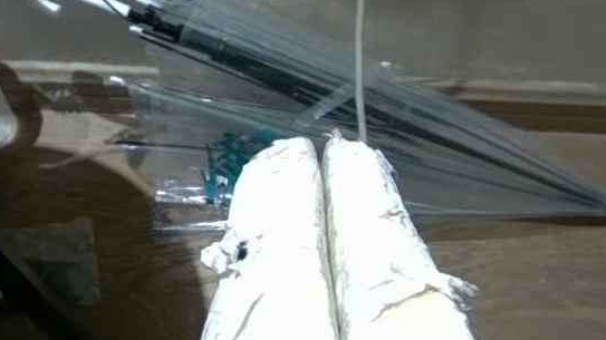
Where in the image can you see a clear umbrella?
[344,90]

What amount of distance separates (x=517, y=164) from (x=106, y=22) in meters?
0.454

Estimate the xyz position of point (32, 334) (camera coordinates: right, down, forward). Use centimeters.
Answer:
(-28.2, 17.1, 72.1)

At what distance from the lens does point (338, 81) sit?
0.721 m

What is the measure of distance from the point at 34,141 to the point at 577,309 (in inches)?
24.86

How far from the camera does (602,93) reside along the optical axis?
833 mm

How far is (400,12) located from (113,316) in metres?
0.427

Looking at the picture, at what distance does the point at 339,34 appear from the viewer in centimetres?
75.5

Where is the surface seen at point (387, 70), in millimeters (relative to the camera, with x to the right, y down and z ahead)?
(91, -109, 811)

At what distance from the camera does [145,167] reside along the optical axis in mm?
812

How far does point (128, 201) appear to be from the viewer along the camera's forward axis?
31.26 inches

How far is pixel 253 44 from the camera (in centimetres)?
69.1

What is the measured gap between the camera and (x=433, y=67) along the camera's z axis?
812 millimetres

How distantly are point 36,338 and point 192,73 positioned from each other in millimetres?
316

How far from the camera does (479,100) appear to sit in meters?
0.848
